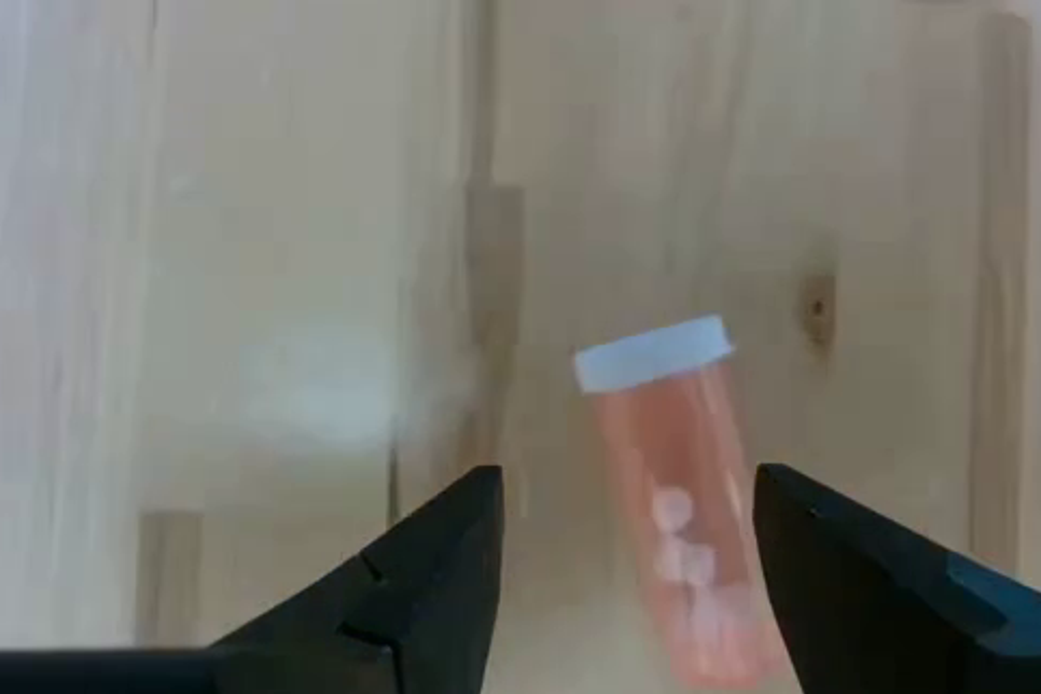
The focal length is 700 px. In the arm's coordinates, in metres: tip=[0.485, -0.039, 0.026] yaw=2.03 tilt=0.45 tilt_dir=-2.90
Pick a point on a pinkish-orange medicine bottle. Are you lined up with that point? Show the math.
Pinkish-orange medicine bottle: pixel (654, 376)
Going straight down, the gripper lands at: (622, 489)
Gap right in the picture ~ 0.006 m
Gap up in the picture ~ 0.021 m
Picture right, in the arm's axes = (cos(yaw), sin(yaw)) = (cos(2.03), sin(2.03)) = (-0.443, 0.896)
Picture up, in the arm's axes = (-sin(yaw), cos(yaw)) = (-0.896, -0.443)
Move = gap right * picture right + gap up * picture up = 0.006 * (-0.443, 0.896) + 0.021 * (-0.896, -0.443) = (-0.021, -0.004) m
Target = tip + move = (0.485, -0.039) + (-0.021, -0.004) = (0.464, -0.043) m
Length of the move = sqrt((-0.021)**2 + (-0.004)**2) = 0.021 m
Lined up (within 0.02 m)? 0.021 >= 0.02, so no
